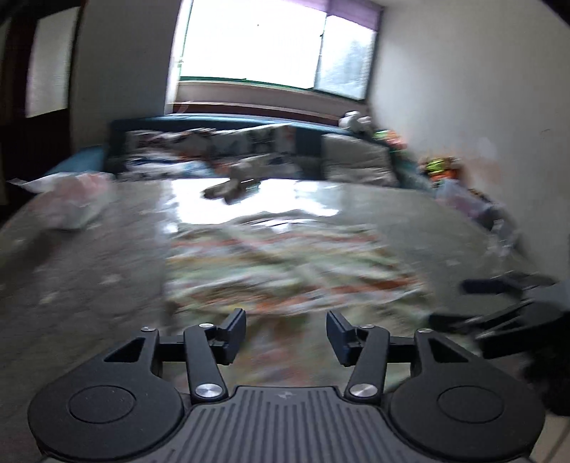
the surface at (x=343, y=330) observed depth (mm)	109
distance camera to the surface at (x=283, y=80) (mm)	2323
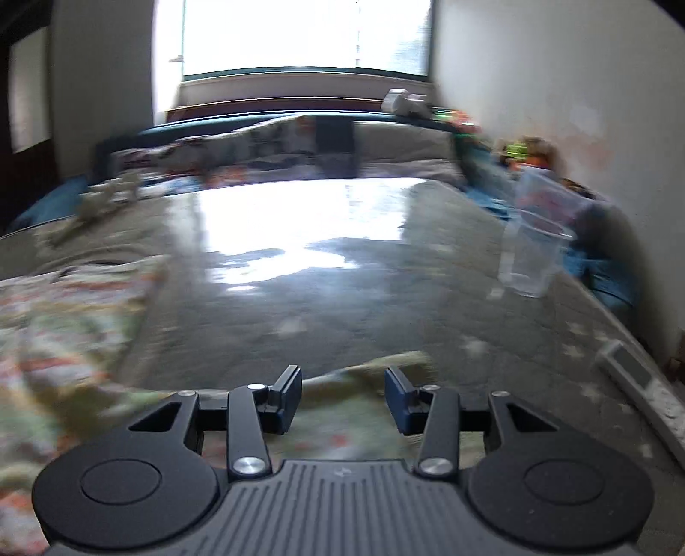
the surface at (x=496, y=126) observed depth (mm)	1661
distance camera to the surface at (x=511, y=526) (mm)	36
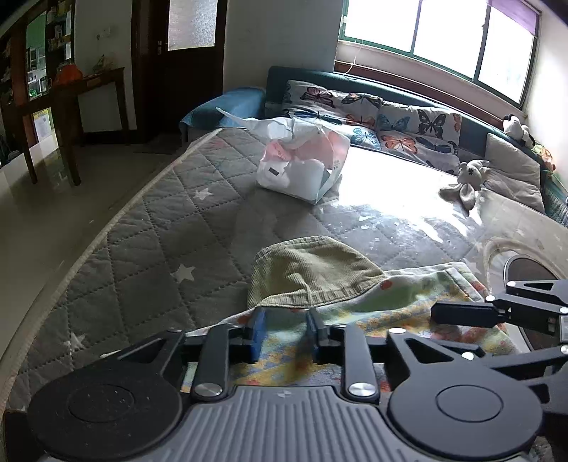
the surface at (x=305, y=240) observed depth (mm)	225
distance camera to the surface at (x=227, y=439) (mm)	40
